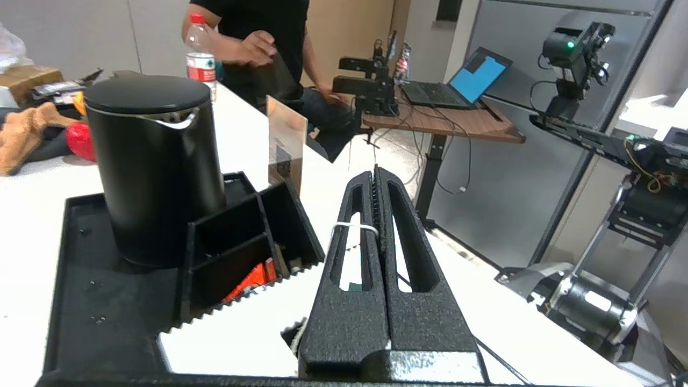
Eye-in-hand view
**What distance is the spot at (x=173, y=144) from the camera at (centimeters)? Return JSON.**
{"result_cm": 32.8}

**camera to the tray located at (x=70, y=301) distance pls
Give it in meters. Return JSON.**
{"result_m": 0.340}

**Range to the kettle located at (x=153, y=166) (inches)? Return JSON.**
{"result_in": 13.0}

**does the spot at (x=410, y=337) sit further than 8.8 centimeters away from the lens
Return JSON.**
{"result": false}

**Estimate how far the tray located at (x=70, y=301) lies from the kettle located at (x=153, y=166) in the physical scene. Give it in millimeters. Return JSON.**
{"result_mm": 160}

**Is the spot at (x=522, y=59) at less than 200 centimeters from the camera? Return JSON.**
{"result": true}

